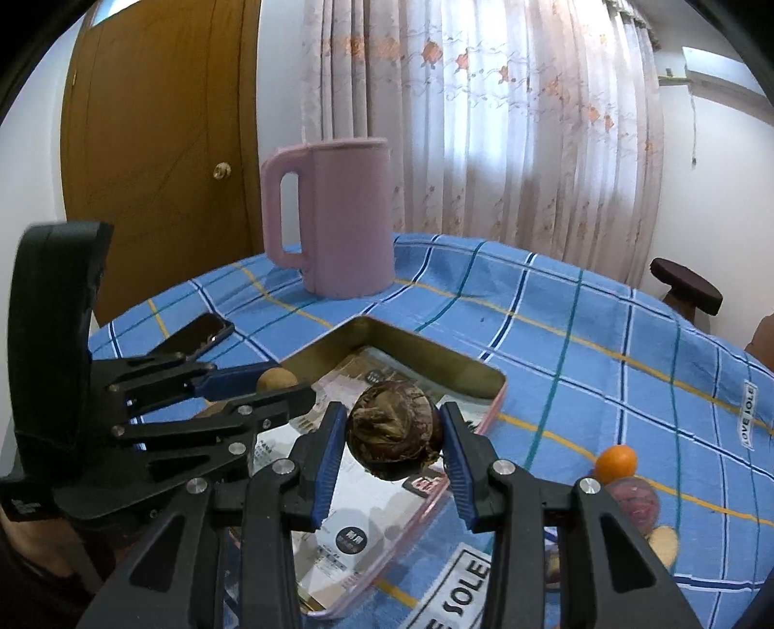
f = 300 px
Q1. How wide does the hand have to open to take the dark wrinkled brown fruit? Use metres. Digits only.
A1. 0.036

Q2. depth of the dark wrinkled brown fruit
Use metres. Digits only.
A2. 0.101

